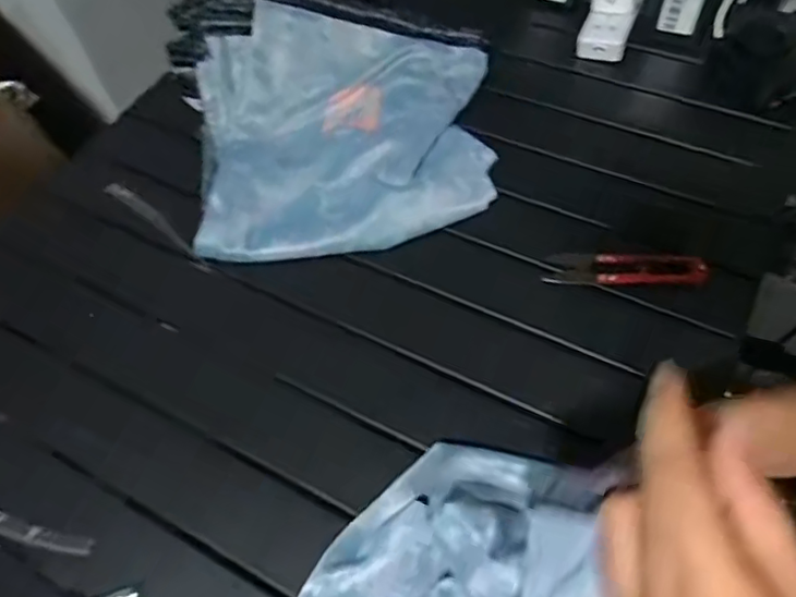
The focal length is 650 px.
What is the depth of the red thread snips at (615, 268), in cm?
49.0
